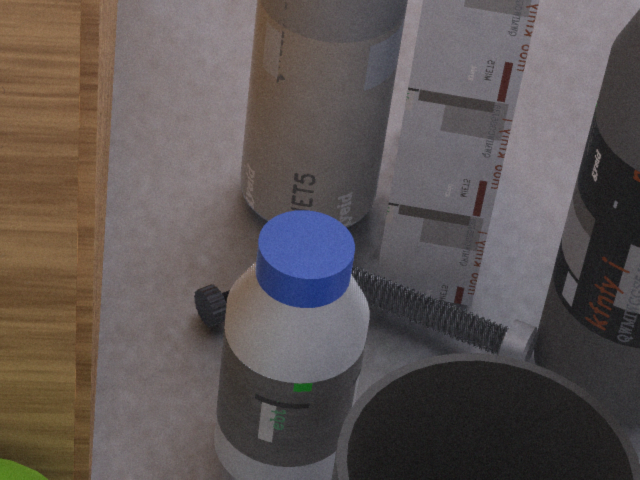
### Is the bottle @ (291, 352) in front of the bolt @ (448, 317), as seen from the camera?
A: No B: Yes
B

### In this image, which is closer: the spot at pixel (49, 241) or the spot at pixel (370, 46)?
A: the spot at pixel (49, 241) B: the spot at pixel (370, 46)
A

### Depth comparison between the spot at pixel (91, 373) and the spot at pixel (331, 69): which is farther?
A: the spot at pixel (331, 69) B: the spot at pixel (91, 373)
A

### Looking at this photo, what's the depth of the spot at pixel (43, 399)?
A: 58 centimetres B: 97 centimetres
A

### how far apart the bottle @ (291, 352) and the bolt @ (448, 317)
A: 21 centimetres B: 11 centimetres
B

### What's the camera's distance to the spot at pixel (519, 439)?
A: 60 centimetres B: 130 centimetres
A

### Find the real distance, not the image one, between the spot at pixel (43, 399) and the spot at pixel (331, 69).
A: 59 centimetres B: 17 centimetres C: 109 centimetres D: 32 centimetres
B

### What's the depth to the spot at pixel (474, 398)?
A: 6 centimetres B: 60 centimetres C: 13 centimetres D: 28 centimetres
B

